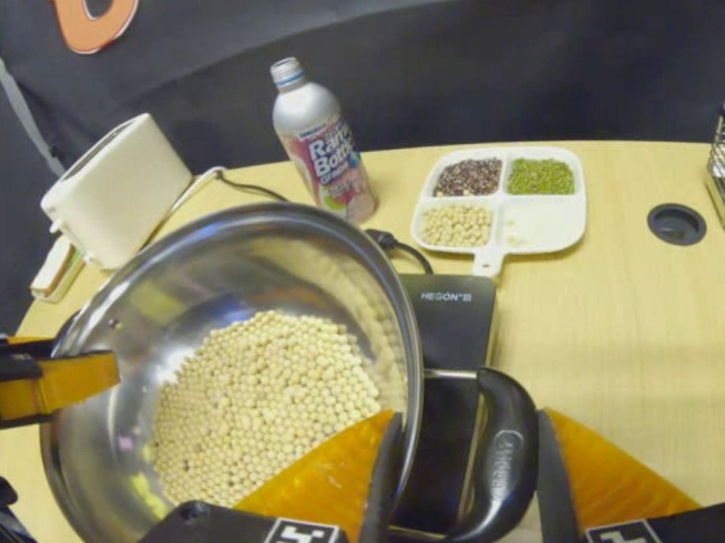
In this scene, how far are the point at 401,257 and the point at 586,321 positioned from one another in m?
0.168

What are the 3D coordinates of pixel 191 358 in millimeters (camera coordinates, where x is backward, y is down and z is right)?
(-273, 69, -126)

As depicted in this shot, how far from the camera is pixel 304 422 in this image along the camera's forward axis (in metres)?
0.208

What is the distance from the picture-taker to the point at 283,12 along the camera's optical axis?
1.517 ft

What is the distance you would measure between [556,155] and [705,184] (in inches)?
6.08

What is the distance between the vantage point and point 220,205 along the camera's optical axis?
56.0 centimetres

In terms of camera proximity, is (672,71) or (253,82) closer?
(672,71)

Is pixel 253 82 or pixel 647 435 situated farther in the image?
pixel 253 82

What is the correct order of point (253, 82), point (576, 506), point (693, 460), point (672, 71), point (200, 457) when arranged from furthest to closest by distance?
point (253, 82) > point (672, 71) > point (200, 457) > point (693, 460) > point (576, 506)

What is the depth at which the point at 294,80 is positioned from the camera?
316 mm

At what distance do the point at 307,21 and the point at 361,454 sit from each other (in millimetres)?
575

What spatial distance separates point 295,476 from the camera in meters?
0.105

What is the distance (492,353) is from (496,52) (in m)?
0.415

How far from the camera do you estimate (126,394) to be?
0.834 ft

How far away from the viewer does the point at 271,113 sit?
0.616 meters

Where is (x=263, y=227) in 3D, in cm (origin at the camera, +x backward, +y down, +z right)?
(-24.4, -3.0, -6.1)

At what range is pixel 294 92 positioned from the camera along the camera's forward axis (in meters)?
0.323

